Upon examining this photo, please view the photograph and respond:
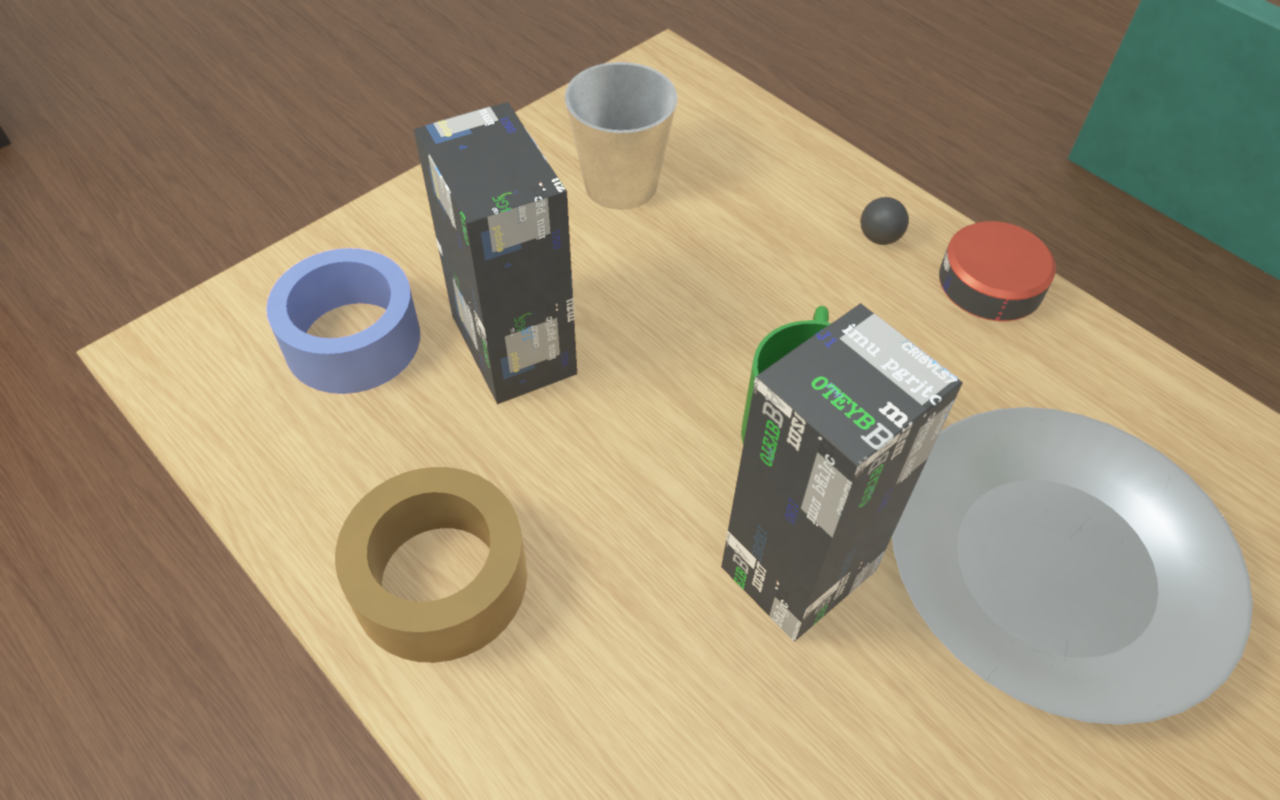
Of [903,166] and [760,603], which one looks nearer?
[760,603]

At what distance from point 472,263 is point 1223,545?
522 millimetres

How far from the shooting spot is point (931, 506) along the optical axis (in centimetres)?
67.9

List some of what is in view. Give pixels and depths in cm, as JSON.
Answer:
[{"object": "cup", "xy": [621, 154], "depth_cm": 80.3}, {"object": "plate", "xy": [1074, 567], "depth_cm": 66.4}]

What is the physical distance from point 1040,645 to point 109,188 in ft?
5.728

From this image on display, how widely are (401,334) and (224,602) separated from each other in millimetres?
761

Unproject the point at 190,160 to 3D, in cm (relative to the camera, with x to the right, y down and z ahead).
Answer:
(-82.5, -44.0, 182.6)

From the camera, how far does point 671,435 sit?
72.6 centimetres

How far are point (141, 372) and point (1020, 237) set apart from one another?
695 millimetres

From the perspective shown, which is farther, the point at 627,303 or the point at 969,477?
the point at 627,303

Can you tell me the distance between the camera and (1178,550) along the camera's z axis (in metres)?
0.666

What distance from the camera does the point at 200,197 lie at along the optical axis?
1769 millimetres

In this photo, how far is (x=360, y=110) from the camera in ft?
6.294

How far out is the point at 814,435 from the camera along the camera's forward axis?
480 mm

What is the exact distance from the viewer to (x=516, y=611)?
2.102 feet

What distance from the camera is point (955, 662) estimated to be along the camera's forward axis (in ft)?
2.059

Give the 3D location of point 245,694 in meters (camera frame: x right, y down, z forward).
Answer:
(-0.493, 0.368, 1.243)

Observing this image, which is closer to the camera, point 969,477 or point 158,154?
point 969,477
